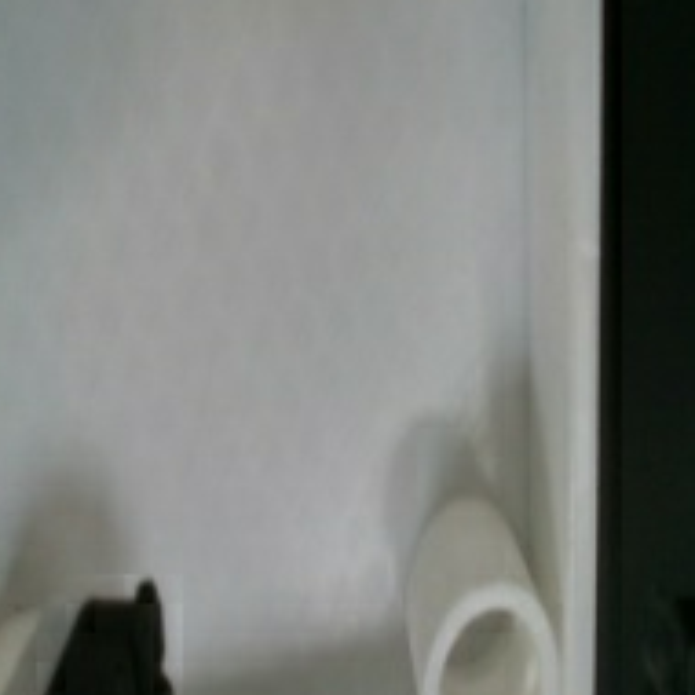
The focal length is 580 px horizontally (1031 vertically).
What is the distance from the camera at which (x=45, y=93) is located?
129 mm

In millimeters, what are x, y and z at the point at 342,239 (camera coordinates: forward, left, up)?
(140, 1, 15)

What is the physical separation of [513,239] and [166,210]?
0.278ft

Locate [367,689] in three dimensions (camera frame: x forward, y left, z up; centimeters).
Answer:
(16.0, -0.6, -5.3)

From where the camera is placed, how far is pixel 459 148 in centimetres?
14.0

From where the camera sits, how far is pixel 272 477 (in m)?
0.148

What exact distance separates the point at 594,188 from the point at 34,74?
122 mm

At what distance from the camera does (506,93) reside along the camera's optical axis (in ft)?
0.456

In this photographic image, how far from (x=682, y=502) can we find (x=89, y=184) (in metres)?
0.167

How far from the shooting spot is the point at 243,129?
0.440 ft

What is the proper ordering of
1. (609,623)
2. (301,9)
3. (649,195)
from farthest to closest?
(609,623) → (649,195) → (301,9)

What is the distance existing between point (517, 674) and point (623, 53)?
0.303 feet

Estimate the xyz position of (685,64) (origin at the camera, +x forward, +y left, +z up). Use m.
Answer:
(0.146, -0.087, 0.041)

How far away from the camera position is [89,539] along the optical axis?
146 mm

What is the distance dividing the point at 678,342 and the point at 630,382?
0.048 feet

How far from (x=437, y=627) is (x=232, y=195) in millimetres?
73

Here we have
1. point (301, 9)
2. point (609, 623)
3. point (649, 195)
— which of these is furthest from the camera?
point (609, 623)

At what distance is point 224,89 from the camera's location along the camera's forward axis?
0.434ft

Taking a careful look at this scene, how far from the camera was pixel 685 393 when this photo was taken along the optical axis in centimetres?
16.2

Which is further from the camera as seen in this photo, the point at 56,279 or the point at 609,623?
the point at 609,623

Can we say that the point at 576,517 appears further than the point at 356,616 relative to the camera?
No

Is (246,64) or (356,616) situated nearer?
(246,64)

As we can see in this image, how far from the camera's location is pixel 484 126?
5.49 inches
